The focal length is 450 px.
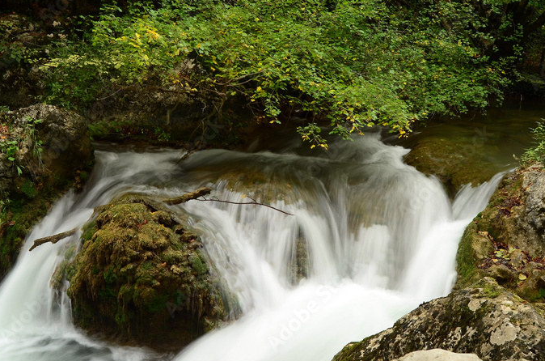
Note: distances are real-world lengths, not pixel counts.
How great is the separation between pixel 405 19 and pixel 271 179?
5.26 metres

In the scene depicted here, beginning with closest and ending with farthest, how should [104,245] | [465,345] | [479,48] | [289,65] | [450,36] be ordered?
[465,345] → [104,245] → [289,65] → [450,36] → [479,48]

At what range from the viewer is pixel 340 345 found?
17.2 feet

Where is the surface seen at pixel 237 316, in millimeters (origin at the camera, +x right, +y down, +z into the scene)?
(-447, 1692, 5748)

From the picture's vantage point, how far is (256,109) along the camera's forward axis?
10054 millimetres

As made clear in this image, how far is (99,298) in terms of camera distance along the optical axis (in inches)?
215

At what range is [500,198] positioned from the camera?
628 centimetres

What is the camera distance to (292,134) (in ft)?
33.1

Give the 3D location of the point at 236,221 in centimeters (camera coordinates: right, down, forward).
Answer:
(-55, 61, 681)

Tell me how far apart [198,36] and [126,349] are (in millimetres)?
4209

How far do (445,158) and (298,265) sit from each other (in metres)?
3.57

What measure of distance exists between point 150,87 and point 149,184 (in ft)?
8.10

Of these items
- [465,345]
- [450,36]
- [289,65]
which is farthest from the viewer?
[450,36]

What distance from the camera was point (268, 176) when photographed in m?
7.65

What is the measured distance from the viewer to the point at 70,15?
10209 mm

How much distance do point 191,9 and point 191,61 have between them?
1259 mm

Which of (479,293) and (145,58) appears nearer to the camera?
(479,293)

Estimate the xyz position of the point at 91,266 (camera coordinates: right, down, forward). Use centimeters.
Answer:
(-221, 105, 549)

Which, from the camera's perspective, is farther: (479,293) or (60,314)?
(60,314)

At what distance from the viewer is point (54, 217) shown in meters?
6.94

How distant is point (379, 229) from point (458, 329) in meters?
4.06

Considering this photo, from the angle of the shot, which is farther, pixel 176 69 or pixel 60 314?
pixel 176 69

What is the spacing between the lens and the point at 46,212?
6.91 meters
